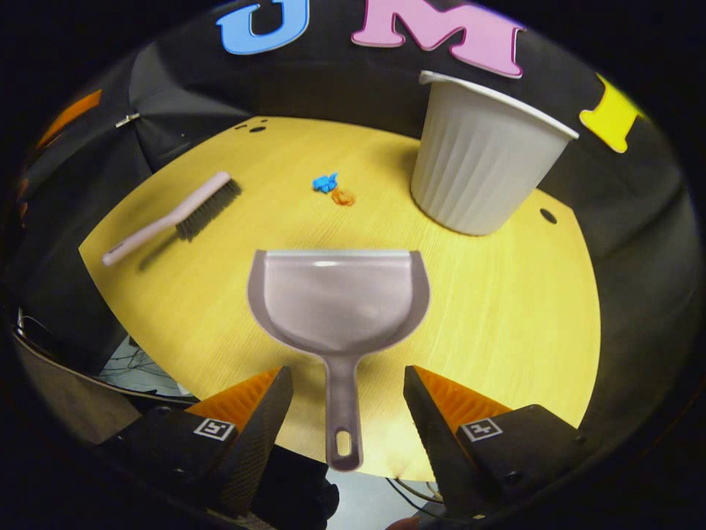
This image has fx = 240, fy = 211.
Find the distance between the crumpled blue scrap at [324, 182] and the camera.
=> The distance from the camera to the crumpled blue scrap at [324, 182] is 33.1 cm.
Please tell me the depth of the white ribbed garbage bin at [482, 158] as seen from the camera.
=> The white ribbed garbage bin at [482, 158] is at a depth of 19.2 cm.
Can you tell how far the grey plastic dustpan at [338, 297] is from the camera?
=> The grey plastic dustpan at [338, 297] is at a depth of 23.6 cm.
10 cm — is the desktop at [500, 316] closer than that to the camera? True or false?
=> false
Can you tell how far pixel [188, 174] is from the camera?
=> The depth of pixel [188, 174] is 38.6 cm.
